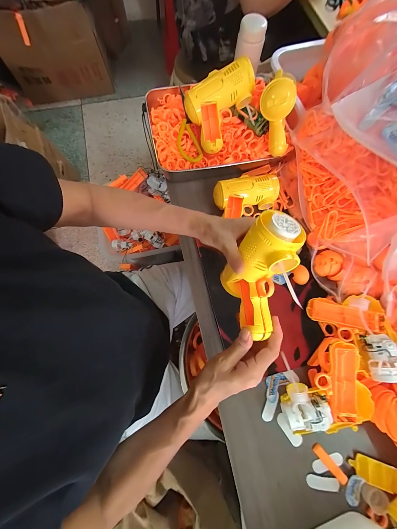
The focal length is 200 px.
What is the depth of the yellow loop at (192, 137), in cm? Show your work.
Opposite edges: (182, 120), (201, 159)
Actual size ≈ 9.4 cm
Size in the image = sqrt((201 - 182)^2 + (159 - 120)^2) = 43 px
Distance from the camera = focal length * actual size / size in the image = 200 * 9.4 / 43 = 43.7 cm
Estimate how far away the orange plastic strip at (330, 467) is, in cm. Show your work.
Opposite edges: (314, 444), (346, 484)
Actual size ≈ 8.3 cm
Size in the image = sqrt((346 - 314)^2 + (484 - 444)^2) = 51 px
Distance from the camera = focal length * actual size / size in the image = 200 * 8.3 / 51 = 32.5 cm
